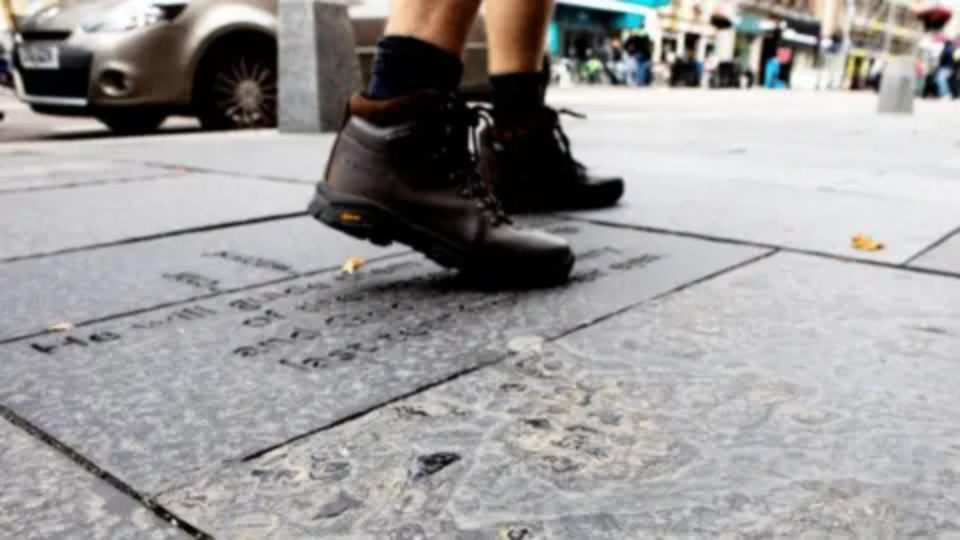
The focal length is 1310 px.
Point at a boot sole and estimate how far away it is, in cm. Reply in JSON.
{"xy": [417, 237], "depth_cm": 145.4}
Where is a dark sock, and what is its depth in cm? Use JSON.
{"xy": [413, 69], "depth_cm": 146.6}
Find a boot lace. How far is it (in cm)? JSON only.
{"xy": [469, 155], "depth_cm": 151.4}
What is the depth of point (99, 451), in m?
1.067
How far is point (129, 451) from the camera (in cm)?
106.8
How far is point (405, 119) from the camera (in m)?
1.462
